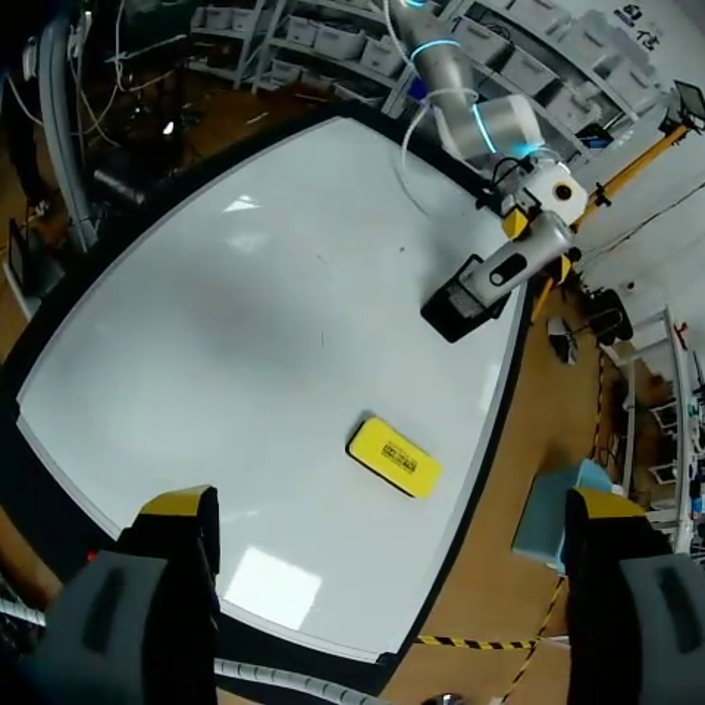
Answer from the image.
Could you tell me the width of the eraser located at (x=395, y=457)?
Around 2 inches.
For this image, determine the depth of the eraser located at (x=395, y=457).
Around 13 inches.
